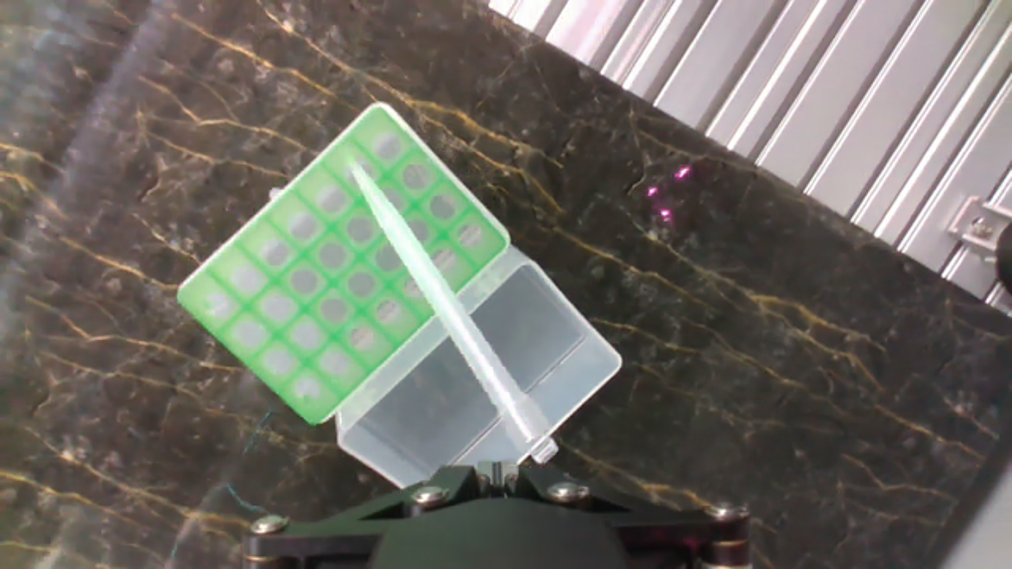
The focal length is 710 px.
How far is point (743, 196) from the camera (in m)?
0.468
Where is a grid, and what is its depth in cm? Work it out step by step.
Pixel: (304, 294)
Edges: (243, 361), (446, 168)
Apparent size = √((446 - 243)² + (361 - 168)²) = 280 px
Actual size ≈ 12.4 cm
Distance from the camera = focal length × actual size / apparent size = 710 × 12.4 / 280 = 31.4 cm
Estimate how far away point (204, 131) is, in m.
0.426
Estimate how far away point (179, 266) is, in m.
0.434
